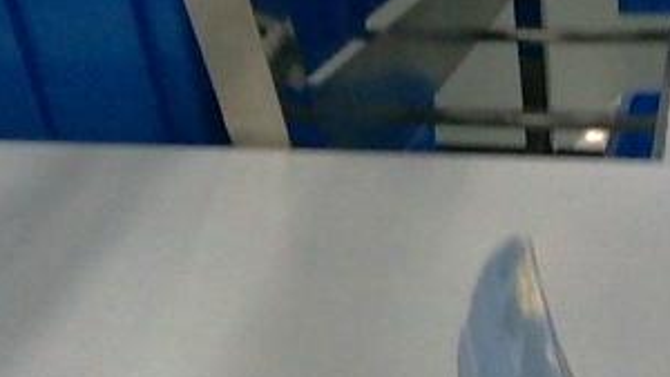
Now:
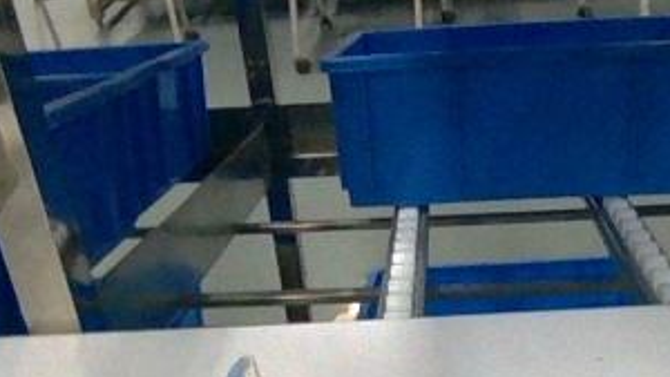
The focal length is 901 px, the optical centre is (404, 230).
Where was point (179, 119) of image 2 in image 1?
out of view
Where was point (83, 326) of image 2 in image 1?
[294, 141]
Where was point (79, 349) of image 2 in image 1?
[287, 169]
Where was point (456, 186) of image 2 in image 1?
out of view
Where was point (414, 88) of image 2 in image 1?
out of view
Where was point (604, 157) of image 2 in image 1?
out of view
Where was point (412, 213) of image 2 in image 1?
out of view
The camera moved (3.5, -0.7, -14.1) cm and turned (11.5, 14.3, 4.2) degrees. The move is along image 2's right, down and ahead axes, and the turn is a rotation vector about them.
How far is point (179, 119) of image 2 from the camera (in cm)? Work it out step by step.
In image 1: out of view, so can't triangulate
Depth ≈ 116.3 cm
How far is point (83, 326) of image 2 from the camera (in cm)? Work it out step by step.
In image 1: (294, 141)
Lens distortion: small
Corrected for the turn = (294, 141) rotated by (-11.5, -14.3, -4.2) degrees = (53, 341)
Disparity in x = 53 − 83 = -30 px
Pixels from centre = 53 − 404 = -351 px
Depth = (focal length × move right − pixels from centre × move ahead) / disparity = (901 × 3.5 − (-351) × (-14.1)) / (-30) = (3153.5 − 4949.1) / (-30) = -1795.6 / (-30) = 59.9 cm
